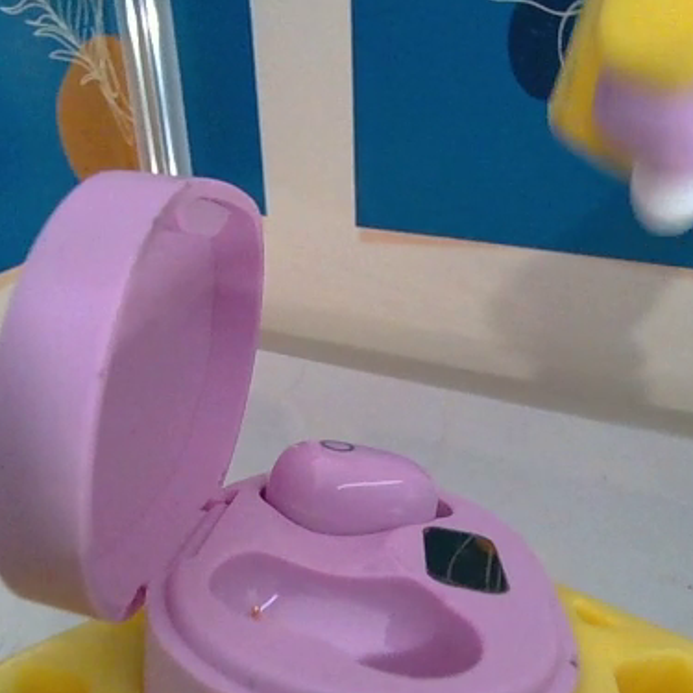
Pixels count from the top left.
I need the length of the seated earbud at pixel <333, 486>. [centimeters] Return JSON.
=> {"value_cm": 2.1}
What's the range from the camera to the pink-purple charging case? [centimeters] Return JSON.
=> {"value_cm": 5.8}
